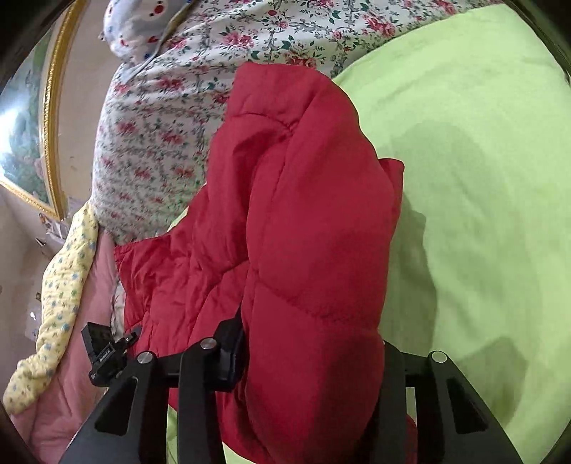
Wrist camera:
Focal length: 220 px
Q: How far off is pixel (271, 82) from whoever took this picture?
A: 0.109 m
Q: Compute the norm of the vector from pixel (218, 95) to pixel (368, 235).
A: 0.374 m
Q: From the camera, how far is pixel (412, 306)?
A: 0.145 m
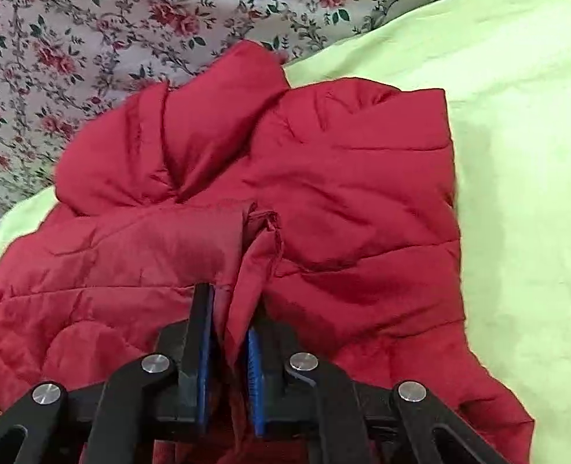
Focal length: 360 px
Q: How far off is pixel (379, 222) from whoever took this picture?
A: 0.164 m
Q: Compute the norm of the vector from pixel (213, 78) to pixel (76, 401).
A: 0.266 m
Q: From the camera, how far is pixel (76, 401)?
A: 0.063 m
